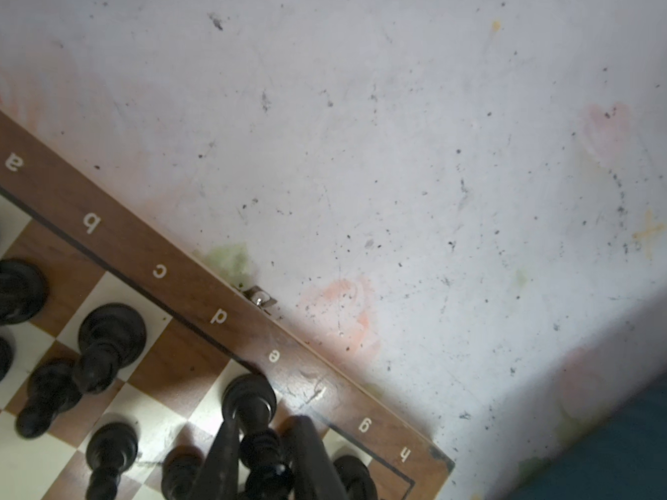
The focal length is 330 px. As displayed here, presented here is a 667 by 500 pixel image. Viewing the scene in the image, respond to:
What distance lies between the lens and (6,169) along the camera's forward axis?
0.080 meters

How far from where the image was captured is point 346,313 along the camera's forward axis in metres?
0.152

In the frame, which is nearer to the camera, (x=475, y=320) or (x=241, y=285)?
(x=241, y=285)

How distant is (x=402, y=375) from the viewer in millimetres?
169

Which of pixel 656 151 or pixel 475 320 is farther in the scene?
pixel 656 151

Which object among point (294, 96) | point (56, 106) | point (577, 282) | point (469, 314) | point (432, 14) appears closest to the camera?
point (56, 106)

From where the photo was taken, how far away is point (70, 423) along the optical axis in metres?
0.094

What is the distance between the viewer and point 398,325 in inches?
6.49

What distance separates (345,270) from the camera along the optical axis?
149 mm

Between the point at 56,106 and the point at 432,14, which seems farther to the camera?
the point at 432,14

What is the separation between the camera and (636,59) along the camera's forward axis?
21.0cm

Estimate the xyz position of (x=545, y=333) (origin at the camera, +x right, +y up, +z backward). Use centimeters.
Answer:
(11.1, -4.2, -20.7)

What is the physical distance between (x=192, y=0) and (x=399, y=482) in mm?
199

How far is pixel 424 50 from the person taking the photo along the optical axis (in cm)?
15.4

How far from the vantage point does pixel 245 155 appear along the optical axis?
125mm

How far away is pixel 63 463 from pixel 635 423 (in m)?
0.282

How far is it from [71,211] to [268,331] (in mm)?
75

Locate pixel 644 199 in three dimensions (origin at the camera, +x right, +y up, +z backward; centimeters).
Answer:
(17.1, 2.7, -22.7)

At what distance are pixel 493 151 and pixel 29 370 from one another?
20.5 centimetres

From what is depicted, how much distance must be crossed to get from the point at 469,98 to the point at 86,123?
16.0 centimetres

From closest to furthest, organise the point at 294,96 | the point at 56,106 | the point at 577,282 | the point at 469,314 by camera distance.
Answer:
1. the point at 56,106
2. the point at 294,96
3. the point at 469,314
4. the point at 577,282

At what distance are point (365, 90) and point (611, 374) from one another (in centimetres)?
21.8

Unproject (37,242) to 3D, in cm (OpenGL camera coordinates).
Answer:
(-8.9, 0.2, -8.6)
